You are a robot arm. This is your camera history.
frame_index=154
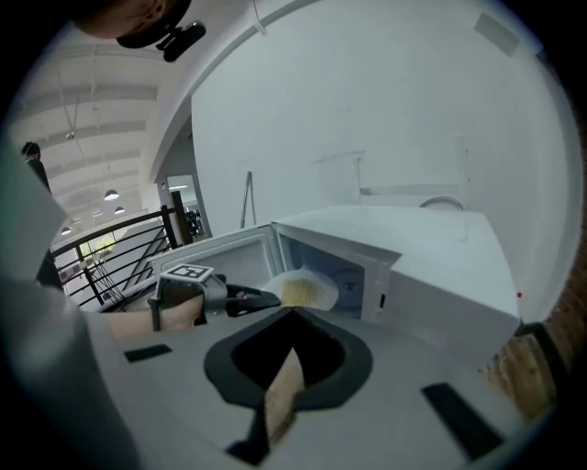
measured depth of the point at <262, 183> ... 777 millimetres.
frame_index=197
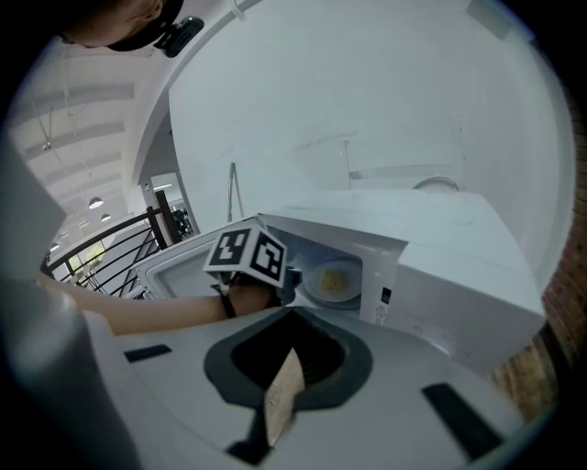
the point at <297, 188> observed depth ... 637 millimetres.
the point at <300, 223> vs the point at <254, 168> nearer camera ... The point at <300, 223>.
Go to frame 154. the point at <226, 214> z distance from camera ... 1036 millimetres.
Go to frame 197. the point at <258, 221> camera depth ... 358 millimetres.
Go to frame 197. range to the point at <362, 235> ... 128 millimetres.
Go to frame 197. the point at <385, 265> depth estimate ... 115 millimetres.
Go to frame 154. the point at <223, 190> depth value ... 971 millimetres.
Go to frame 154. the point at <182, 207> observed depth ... 1791 millimetres.
